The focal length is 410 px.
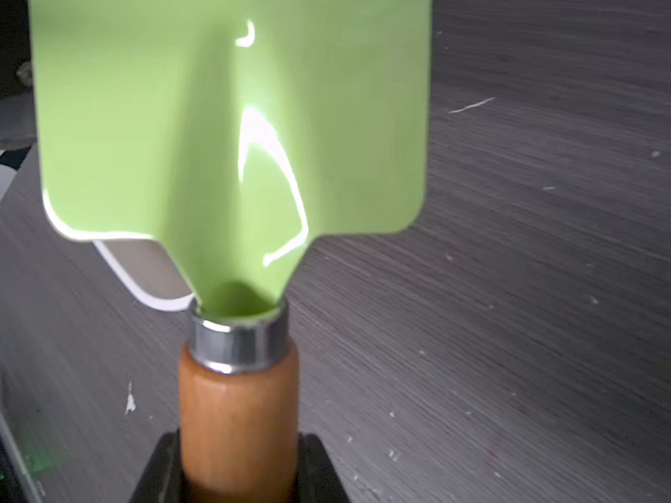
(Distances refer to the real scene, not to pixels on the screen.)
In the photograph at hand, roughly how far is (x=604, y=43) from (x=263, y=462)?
262 millimetres

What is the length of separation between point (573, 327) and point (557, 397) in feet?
0.10

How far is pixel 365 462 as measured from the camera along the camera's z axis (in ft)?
0.75

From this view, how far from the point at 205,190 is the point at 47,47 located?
0.107ft

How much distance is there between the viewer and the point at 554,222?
0.747 feet

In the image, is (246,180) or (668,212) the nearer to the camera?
(246,180)

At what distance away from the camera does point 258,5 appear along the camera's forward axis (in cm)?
6.3

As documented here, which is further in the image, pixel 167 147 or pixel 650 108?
pixel 650 108

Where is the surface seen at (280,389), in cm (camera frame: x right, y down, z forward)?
(-1.0, 2.2, 7.1)

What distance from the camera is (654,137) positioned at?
0.22 metres

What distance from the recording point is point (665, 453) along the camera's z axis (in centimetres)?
19.6

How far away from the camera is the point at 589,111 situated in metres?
0.23

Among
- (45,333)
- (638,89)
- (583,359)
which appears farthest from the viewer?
(45,333)

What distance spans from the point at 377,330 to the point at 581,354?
3.47 inches

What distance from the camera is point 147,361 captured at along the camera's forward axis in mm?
290

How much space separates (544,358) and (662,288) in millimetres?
52

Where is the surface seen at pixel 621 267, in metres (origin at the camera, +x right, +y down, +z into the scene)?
(0.121, 0.005, 0.216)

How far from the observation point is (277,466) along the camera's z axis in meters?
0.07

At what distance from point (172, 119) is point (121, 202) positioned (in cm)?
1.5

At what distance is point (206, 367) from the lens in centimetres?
6.9

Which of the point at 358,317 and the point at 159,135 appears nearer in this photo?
the point at 159,135

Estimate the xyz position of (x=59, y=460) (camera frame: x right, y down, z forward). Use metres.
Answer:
(-0.214, 0.151, 0.295)

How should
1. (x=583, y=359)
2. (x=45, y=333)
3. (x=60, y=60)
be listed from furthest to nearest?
(x=45, y=333) → (x=583, y=359) → (x=60, y=60)
